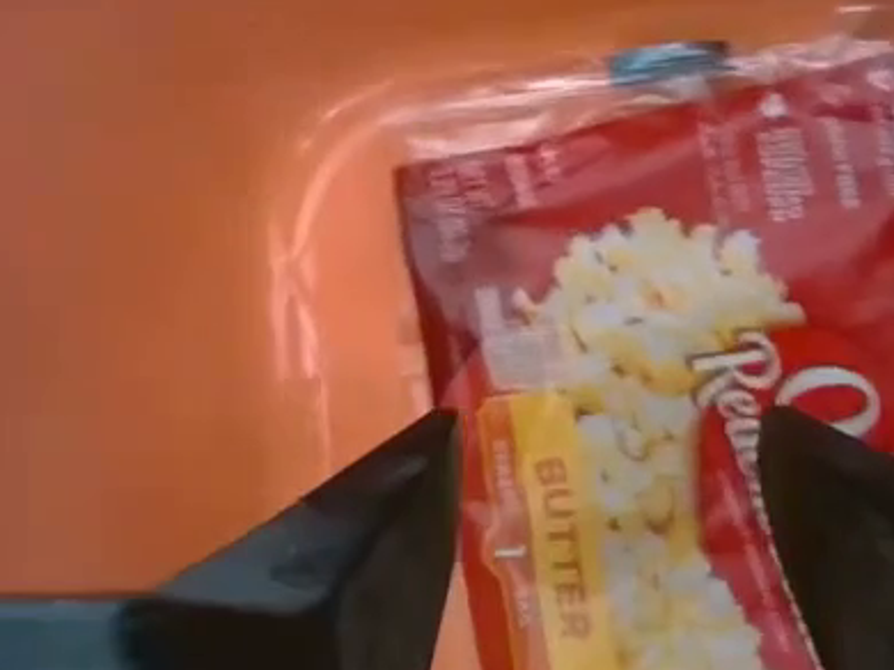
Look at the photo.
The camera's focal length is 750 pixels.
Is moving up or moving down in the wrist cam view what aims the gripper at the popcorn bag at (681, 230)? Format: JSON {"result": "up"}
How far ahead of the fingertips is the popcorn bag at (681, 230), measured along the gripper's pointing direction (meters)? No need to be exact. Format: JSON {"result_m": 0.04}
